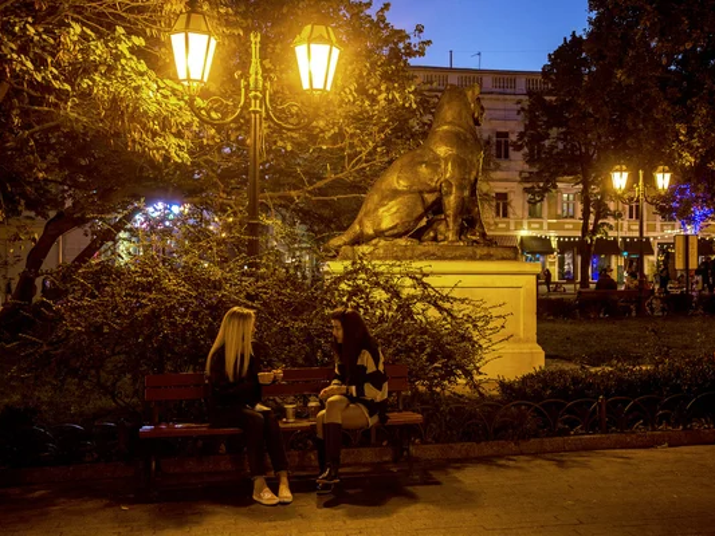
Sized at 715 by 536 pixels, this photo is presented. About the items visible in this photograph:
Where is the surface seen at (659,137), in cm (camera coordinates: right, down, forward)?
(889, -385, 2422)

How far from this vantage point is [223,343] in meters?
6.75

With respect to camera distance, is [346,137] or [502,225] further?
[502,225]

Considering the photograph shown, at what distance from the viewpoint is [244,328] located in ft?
22.0

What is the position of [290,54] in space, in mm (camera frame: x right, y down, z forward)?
(-1424, -4541, 17416)

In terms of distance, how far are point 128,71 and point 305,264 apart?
4155 millimetres

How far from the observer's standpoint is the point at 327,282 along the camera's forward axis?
8.61 metres

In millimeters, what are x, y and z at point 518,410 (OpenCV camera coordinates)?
(1573, 1396, 8030)

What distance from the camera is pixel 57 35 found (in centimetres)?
1100

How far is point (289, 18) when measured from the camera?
17.5m

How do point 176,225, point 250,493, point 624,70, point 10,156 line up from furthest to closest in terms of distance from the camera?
point 624,70
point 10,156
point 176,225
point 250,493

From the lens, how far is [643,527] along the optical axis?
18.7 ft

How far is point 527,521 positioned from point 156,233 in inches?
190

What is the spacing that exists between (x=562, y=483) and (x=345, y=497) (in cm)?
185

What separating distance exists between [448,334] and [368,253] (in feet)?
7.45

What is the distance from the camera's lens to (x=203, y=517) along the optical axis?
595 cm

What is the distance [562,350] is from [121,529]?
1126 cm

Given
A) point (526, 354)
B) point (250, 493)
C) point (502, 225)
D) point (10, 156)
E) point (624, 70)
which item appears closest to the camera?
point (250, 493)

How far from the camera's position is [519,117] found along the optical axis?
5354cm

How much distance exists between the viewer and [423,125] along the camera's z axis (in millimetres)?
23102

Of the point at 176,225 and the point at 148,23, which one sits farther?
the point at 148,23

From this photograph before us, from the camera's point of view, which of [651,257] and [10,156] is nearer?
[10,156]

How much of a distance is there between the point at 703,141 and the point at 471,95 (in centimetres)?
1420
